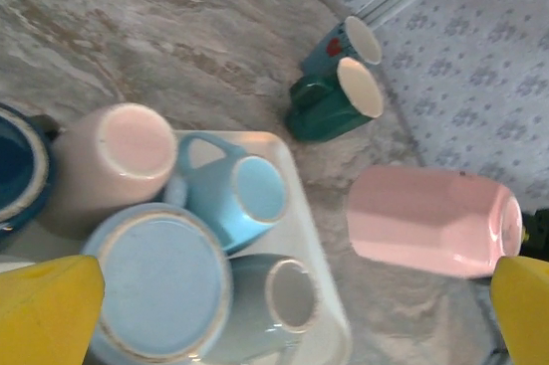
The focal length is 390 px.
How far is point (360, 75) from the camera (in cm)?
49.5
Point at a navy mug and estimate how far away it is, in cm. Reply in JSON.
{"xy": [10, 160], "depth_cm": 21.1}
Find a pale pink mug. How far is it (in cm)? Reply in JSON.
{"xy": [432, 220], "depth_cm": 27.2}
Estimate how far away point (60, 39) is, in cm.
35.7
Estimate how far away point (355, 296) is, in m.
0.479
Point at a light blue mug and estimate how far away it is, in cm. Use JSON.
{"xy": [238, 190], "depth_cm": 28.8}
